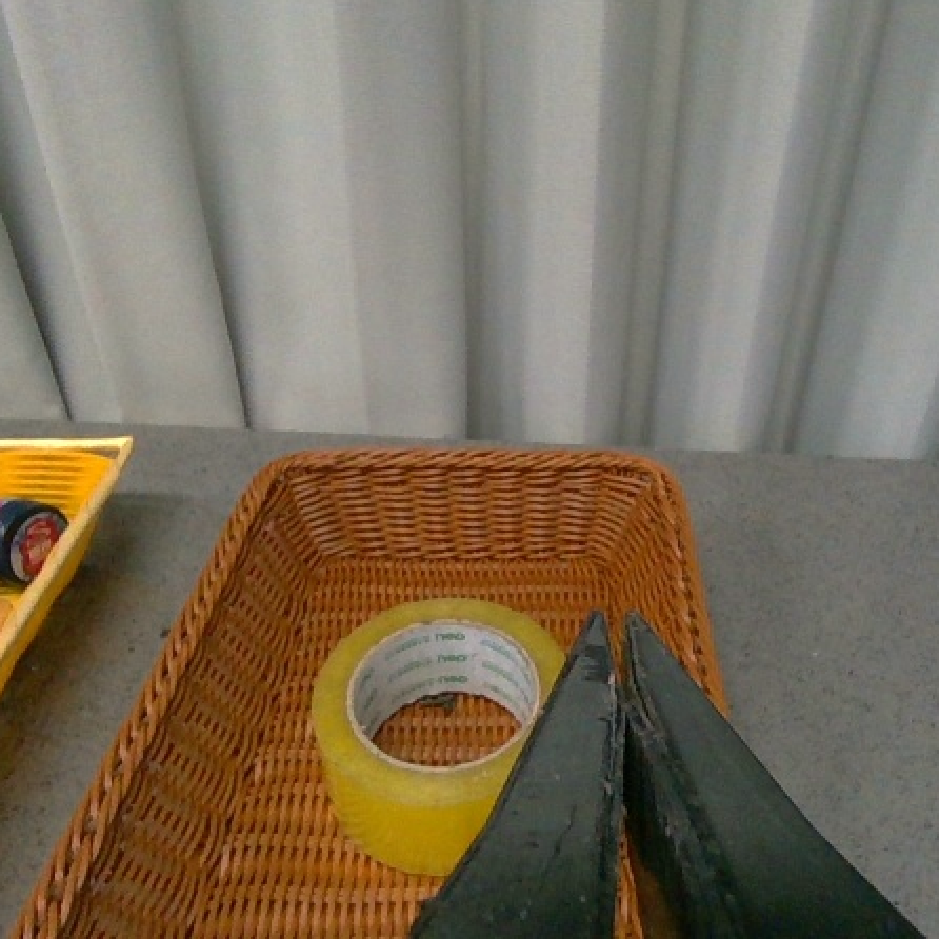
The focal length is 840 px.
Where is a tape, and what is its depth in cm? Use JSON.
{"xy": [417, 817], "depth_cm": 31.1}
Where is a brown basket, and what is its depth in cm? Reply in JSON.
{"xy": [201, 832], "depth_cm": 33.9}
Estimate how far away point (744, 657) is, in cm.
45.7
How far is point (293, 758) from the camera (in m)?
0.384
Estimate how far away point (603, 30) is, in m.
0.477
